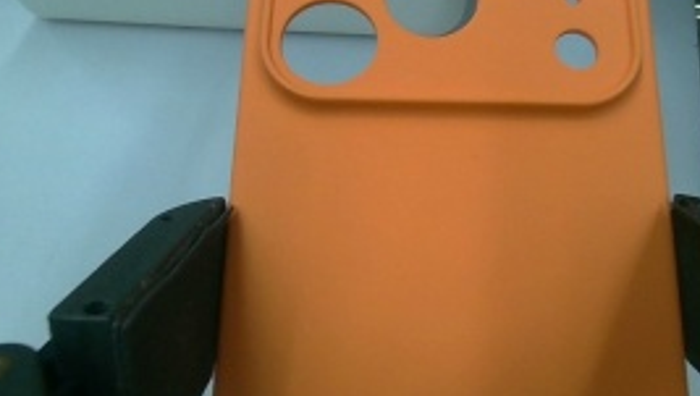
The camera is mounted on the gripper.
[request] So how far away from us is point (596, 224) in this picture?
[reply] 3.3 inches
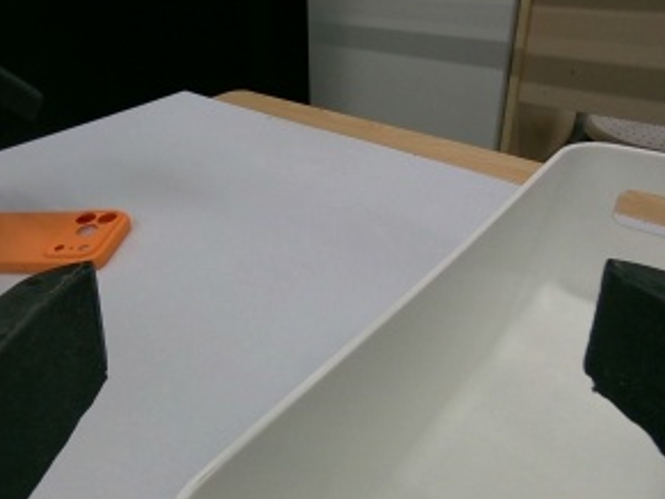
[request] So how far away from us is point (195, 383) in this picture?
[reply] 10.5 inches
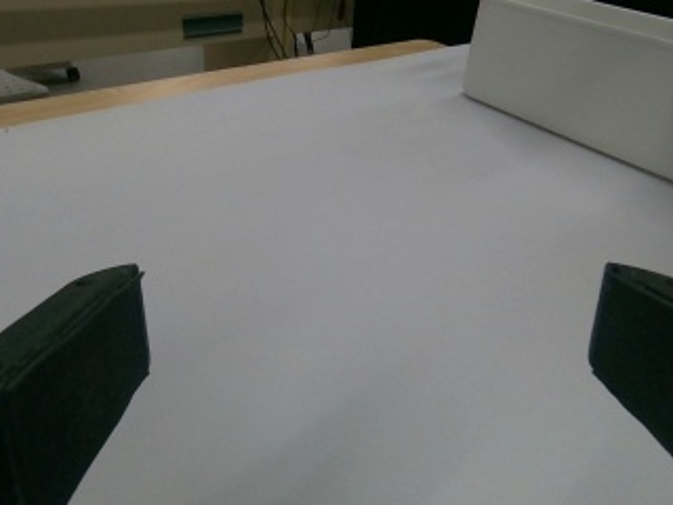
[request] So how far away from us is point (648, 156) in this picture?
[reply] 14.6 inches
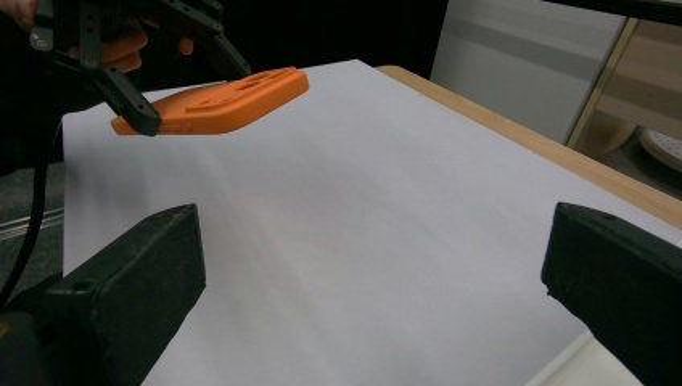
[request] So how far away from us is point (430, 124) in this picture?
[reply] 19.5 inches
